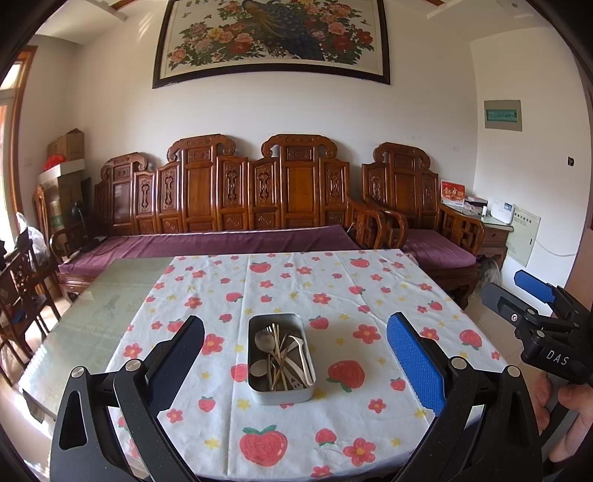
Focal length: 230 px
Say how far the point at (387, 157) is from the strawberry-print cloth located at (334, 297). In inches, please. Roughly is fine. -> 52
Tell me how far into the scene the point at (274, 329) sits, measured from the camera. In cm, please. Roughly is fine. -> 50
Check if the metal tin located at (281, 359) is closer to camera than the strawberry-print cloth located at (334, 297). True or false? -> true
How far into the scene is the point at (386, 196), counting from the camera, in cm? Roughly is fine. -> 156
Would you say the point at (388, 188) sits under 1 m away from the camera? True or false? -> false
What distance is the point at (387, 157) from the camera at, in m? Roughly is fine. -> 1.51
